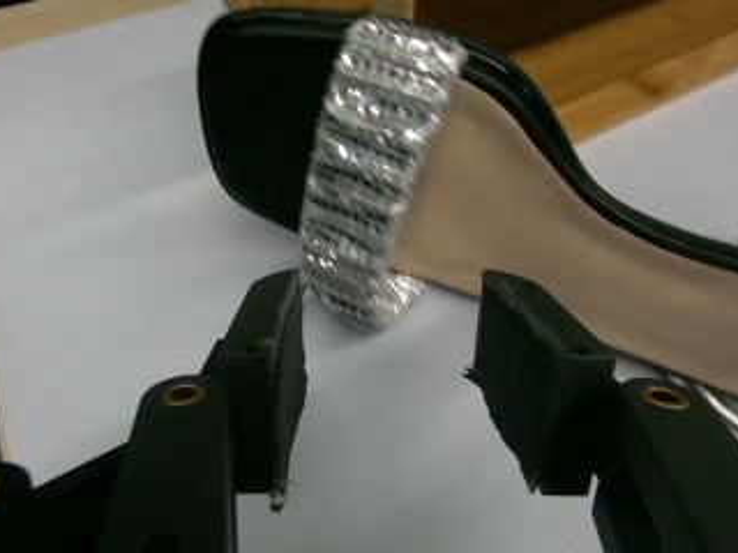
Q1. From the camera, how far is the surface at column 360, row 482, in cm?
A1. 16.3 cm

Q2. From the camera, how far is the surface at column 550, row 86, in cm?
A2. 27.9 cm

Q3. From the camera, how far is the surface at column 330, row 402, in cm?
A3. 17.7 cm

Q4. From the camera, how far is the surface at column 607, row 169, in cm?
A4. 24.9 cm

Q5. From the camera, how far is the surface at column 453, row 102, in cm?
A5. 14.6 cm

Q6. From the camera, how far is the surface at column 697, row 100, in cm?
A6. 28.3 cm

